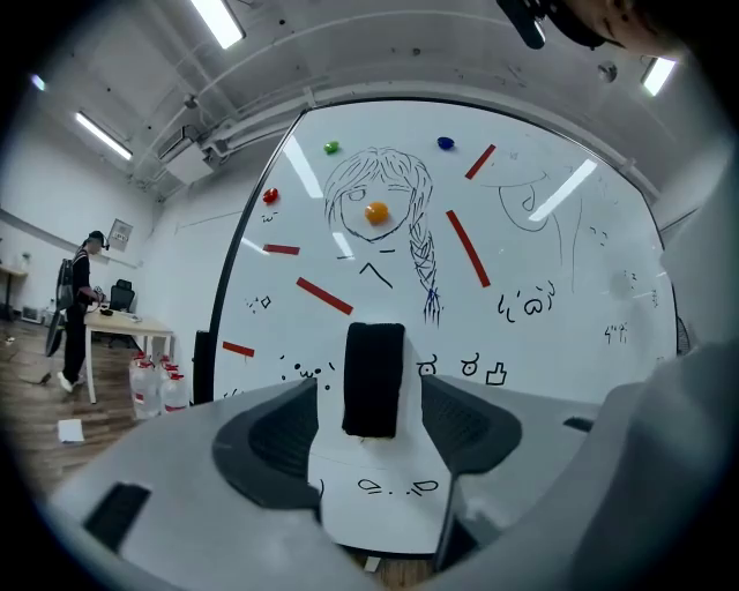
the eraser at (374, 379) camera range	14.6 cm
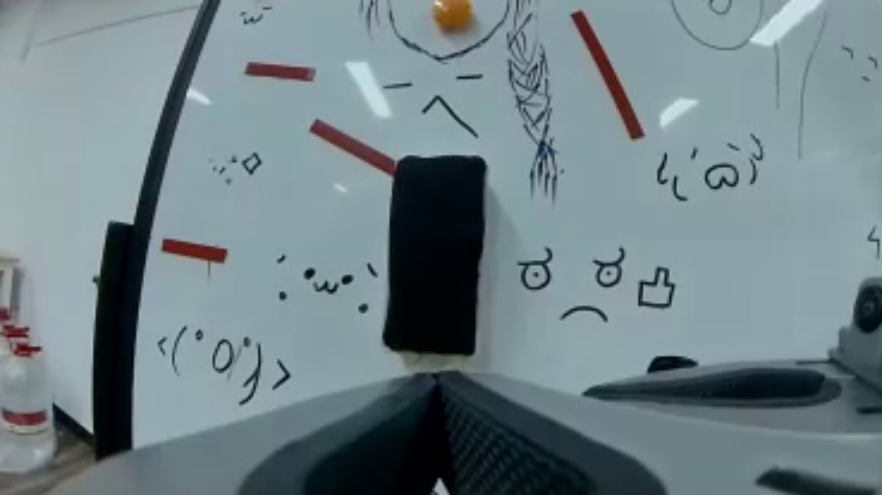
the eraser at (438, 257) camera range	19.5 cm
